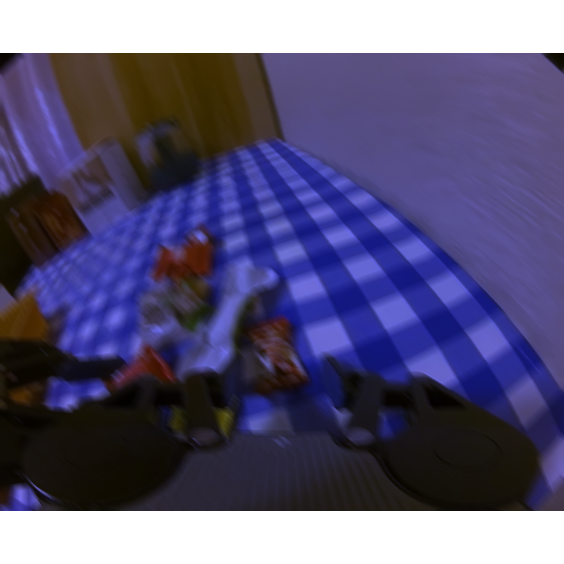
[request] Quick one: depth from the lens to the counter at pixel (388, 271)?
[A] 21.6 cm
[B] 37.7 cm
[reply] [A]
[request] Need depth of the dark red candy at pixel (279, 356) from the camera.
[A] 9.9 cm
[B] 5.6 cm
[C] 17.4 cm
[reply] [C]
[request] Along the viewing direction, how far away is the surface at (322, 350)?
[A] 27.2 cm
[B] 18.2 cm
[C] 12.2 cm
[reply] [B]
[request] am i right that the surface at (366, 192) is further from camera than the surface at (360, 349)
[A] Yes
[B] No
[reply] [A]
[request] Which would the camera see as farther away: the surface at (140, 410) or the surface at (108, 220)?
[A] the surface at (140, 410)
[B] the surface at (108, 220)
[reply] [B]
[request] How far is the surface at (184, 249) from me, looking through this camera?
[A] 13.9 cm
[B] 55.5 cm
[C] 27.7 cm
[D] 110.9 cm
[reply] [C]
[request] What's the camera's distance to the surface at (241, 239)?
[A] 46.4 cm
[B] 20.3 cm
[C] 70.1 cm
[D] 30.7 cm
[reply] [D]
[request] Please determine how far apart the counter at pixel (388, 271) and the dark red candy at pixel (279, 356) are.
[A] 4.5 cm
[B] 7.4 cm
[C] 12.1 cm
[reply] [C]
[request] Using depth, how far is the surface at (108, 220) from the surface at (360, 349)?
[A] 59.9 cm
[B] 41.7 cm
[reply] [A]
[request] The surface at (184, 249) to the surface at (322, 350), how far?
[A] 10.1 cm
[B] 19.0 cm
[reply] [B]
